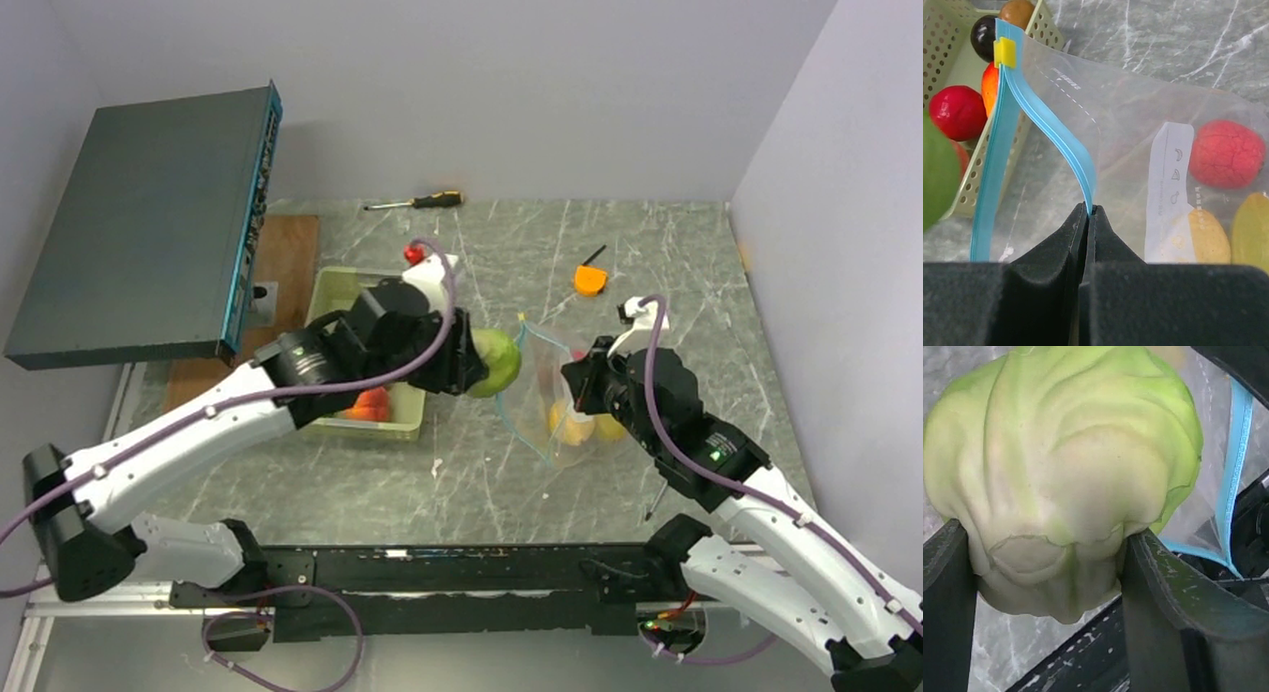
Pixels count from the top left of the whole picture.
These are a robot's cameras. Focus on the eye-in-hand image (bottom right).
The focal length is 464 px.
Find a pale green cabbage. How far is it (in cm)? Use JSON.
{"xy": [1065, 453], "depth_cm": 11.1}
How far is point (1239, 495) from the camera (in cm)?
50.3
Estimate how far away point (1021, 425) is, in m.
0.12
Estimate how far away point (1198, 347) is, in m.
0.23
